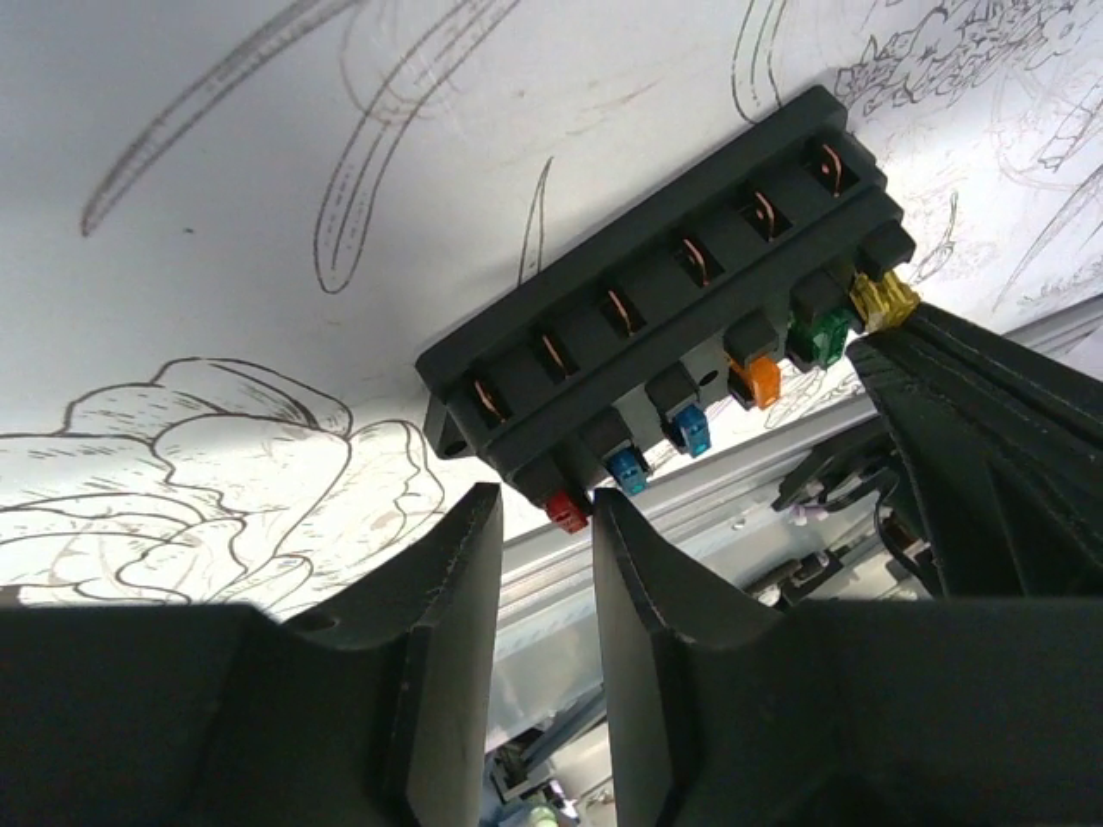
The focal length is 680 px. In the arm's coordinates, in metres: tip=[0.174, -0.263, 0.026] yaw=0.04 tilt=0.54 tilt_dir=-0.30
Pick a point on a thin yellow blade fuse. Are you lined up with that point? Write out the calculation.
Thin yellow blade fuse: at (886, 302)
Where the gripper would land: (478, 419)
Gap right in the picture ~ 0.075 m
Gap up in the picture ~ 0.036 m
Picture right, in the arm's axes = (cos(yaw), sin(yaw)) = (cos(0.04), sin(0.04)) = (0.999, 0.040)
Picture up, in the arm's axes = (-sin(yaw), cos(yaw)) = (-0.040, 0.999)
Move = gap right * picture right + gap up * picture up = 0.075 * (0.999, 0.040) + 0.036 * (-0.040, 0.999) = (0.073, 0.039) m
New position = tip + move = (0.174, -0.263) + (0.073, 0.039) = (0.247, -0.224) m
Distance to move = sqrt(0.073**2 + 0.039**2) = 0.083 m
Lined up (within 0.02 m)? 0.083 >= 0.02, so no
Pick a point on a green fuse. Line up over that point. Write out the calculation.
Green fuse: at (817, 343)
Where the gripper would land: (478, 419)
Gap right in the picture ~ 0.062 m
Gap up in the picture ~ 0.029 m
Picture right, in the arm's axes = (cos(yaw), sin(yaw)) = (cos(0.04), sin(0.04)) = (0.999, 0.040)
Picture up, in the arm's axes = (-sin(yaw), cos(yaw)) = (-0.040, 0.999)
Move = gap right * picture right + gap up * picture up = 0.062 * (0.999, 0.040) + 0.029 * (-0.040, 0.999) = (0.061, 0.031) m
New position = tip + move = (0.174, -0.263) + (0.061, 0.031) = (0.235, -0.232) m
Distance to move = sqrt(0.061**2 + 0.031**2) = 0.068 m
Lined up already (within 0.02 m)? 0.068 >= 0.02, so no
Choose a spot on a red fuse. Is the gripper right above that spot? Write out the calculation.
Red fuse: at (560, 509)
Where the gripper would land: (478, 419)
Gap right in the picture ~ 0.003 m
Gap up in the picture ~ 0.015 m, ignoring height (the point only appears below the landing spot because of the viewpoint)
Picture right, in the arm's axes = (cos(yaw), sin(yaw)) = (cos(0.04), sin(0.04)) = (0.999, 0.040)
Picture up, in the arm's axes = (-sin(yaw), cos(yaw)) = (-0.040, 0.999)
Move = gap right * picture right + gap up * picture up = 0.003 * (0.999, 0.040) + 0.015 * (-0.040, 0.999) = (0.002, 0.015) m
New position = tip + move = (0.174, -0.263) + (0.002, 0.015) = (0.176, -0.248) m
Distance to move = sqrt(0.002**2 + 0.015**2) = 0.015 m
Lined up (within 0.02 m)? 0.015 < 0.02, so yes
